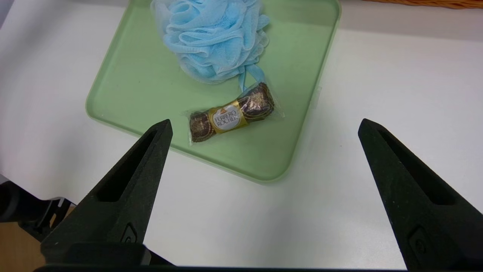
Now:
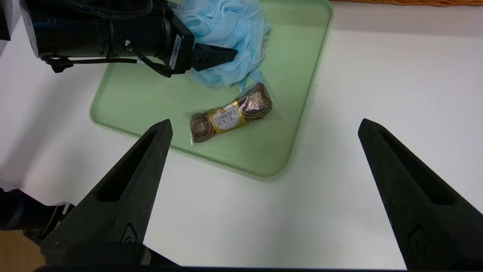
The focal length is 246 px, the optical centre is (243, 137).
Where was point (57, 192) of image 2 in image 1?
[52, 187]
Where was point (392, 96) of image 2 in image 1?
[398, 102]
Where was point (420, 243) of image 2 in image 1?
on the gripper
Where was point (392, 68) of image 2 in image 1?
[399, 72]
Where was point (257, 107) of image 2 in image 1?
[259, 108]
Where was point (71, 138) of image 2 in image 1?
[66, 132]
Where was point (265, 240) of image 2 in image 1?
[263, 244]
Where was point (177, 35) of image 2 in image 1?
moved
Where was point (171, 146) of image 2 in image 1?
[170, 146]
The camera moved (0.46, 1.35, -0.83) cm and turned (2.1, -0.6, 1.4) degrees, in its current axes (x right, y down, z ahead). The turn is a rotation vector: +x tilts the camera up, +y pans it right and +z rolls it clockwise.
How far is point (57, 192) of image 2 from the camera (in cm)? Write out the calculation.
Same point in image 1: (52, 187)
Lens distortion: small
Without the rotation = (52, 187) rotated by (-2.1, 0.6, -1.4) degrees = (56, 201)
Shift in y = 201 − 192 = 9 px, too small to triangulate
Depth ≈ 44.2 cm
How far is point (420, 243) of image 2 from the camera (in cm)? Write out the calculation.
Same point in image 1: it moves with the camera, so can't triangulate
Depth ≈ 6.9 cm
